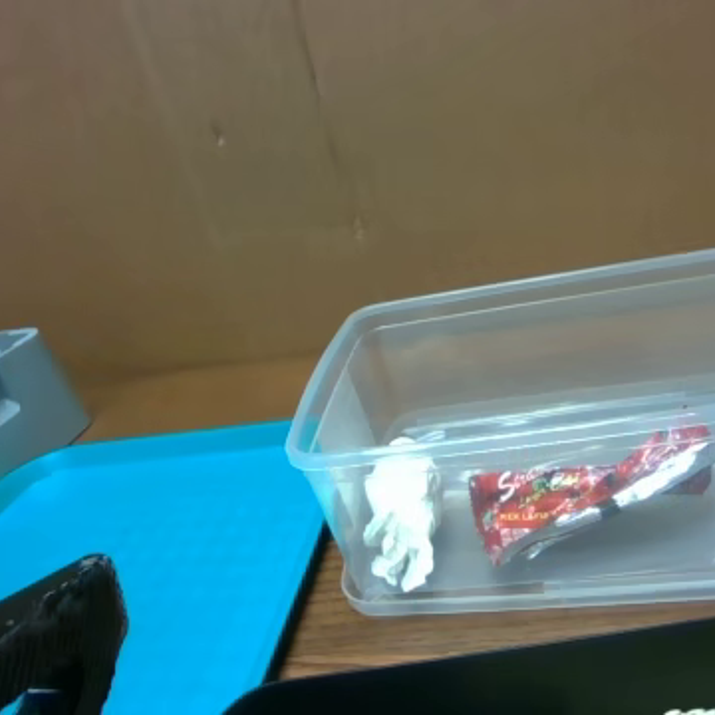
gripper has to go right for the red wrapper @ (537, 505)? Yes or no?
Yes.
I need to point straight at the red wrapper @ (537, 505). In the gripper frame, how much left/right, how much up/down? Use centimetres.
4.9 to the right, 11.5 down
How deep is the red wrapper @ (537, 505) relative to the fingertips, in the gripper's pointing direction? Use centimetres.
17.0
